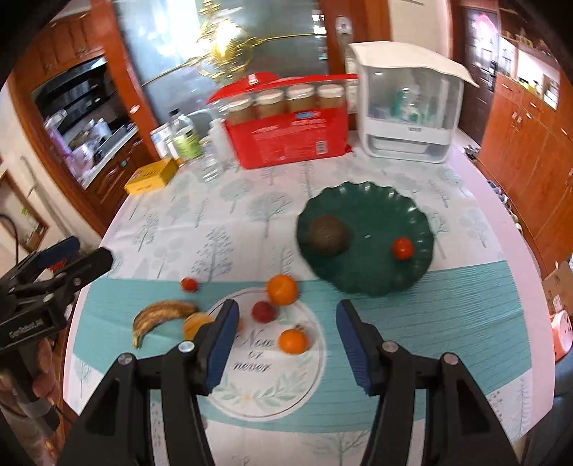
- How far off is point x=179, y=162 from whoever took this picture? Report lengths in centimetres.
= 64.0
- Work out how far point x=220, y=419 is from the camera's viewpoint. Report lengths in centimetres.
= 22.8
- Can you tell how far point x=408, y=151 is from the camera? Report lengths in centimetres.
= 46.8
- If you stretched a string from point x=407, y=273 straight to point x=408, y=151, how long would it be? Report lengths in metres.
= 0.361
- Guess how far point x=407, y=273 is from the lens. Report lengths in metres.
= 0.297
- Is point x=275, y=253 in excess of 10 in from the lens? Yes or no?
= Yes.
